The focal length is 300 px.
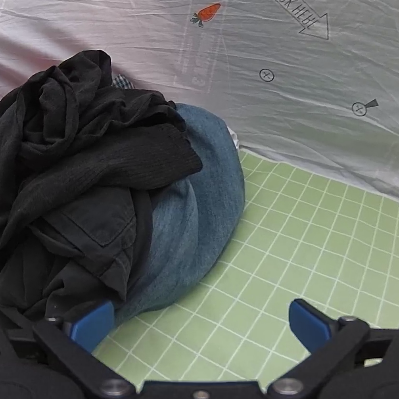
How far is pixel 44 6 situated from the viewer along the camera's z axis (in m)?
0.448

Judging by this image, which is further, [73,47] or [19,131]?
[73,47]

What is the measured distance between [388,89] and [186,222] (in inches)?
16.59

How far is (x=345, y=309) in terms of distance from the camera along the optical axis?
344 mm

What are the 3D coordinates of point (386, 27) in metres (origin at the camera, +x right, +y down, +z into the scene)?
(0.302, -0.293, 0.350)

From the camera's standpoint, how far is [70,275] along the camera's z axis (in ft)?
0.898

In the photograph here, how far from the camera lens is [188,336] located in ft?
1.132

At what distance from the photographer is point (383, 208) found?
1.604 feet

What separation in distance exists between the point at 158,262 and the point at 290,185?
32.7cm

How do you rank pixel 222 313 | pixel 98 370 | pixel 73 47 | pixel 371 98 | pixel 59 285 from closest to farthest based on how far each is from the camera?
1. pixel 98 370
2. pixel 59 285
3. pixel 222 313
4. pixel 371 98
5. pixel 73 47

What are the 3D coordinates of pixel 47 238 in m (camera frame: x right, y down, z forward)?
(-0.161, 0.038, 0.278)

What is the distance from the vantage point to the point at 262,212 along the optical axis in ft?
1.667

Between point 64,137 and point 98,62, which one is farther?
point 98,62

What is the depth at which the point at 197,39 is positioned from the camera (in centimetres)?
53.8

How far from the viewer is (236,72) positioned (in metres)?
0.554

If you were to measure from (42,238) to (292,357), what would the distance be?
31.7 centimetres

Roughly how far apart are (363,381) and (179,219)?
32.4 centimetres

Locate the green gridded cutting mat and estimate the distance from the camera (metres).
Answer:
(336, 255), 0.418 metres
